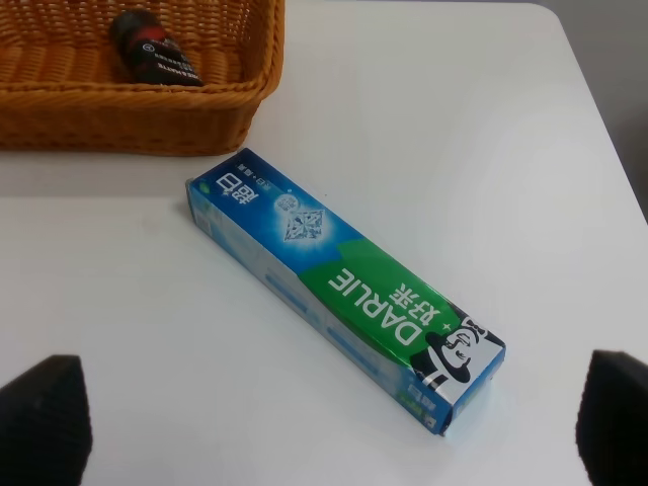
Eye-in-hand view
Pixel (310, 225) lies at roughly 0.41 meters from the camera.
Between pixel (565, 24) and pixel (313, 103), the greater distance from the camera belongs to pixel (565, 24).
By my estimate, pixel (605, 99) is 0.84 meters from the camera.
The picture puts pixel (96, 45) at a depth of 0.56 meters.
